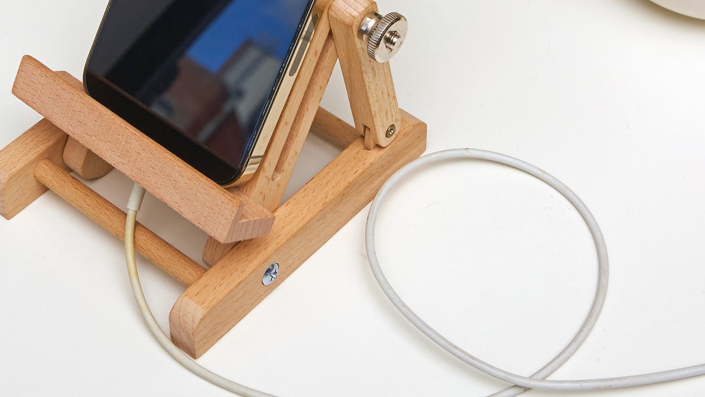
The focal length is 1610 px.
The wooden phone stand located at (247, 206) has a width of 9.8 cm.
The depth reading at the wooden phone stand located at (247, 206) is 45.0 cm.
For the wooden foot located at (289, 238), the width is 1.4 cm.
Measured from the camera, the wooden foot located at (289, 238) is 46.3 cm away.
